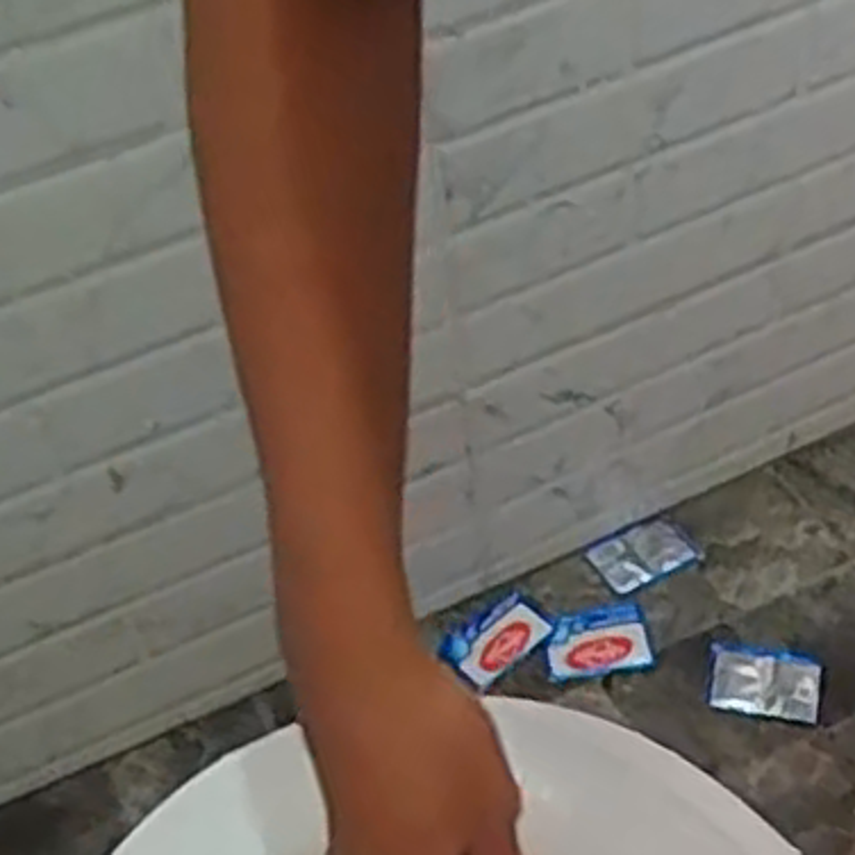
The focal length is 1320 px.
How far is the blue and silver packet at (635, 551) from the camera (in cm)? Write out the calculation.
Opposite edges: (598, 574), (685, 532)
Real size ≈ 8.8 cm
Size in the image = √((685 − 598)² + (574 − 532)²) = 97 px
Depth = focal length × real size ÷ size in the image = 1320 × 8.8 ÷ 97 = 119.8 cm
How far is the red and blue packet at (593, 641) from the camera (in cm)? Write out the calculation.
Opposite edges: (545, 654), (649, 633)
Real size ≈ 9.2 cm
Size in the image = √((649 − 545)² + (654 − 633)²) = 106 px
Depth = focal length × real size ÷ size in the image = 1320 × 9.2 ÷ 106 = 114.6 cm
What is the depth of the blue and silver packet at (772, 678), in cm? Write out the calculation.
Opposite edges: (709, 674), (821, 691)
Real size ≈ 9.5 cm
Size in the image = √((821 − 709)² + (691 − 674)²) = 113 px
Depth = focal length × real size ÷ size in the image = 1320 × 9.5 ÷ 113 = 111.0 cm
